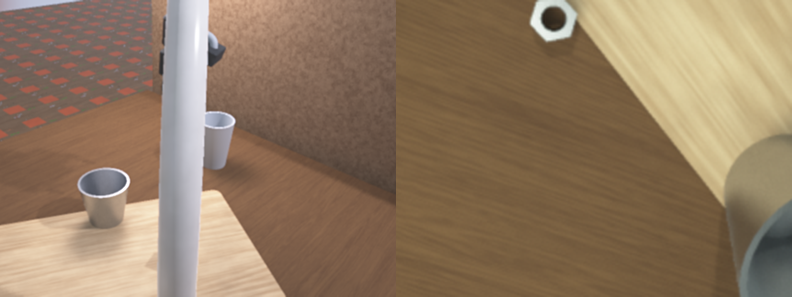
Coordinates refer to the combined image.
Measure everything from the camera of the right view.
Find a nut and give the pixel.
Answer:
(545, 27)

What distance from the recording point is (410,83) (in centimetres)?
30.7

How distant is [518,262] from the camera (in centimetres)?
34.8

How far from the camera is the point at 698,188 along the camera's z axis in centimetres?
33.5

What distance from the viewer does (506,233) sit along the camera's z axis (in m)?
0.341

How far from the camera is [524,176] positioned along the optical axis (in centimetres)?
32.8

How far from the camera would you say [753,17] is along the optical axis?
11.73 inches

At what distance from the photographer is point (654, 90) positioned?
0.310 m

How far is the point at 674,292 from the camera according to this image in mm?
360
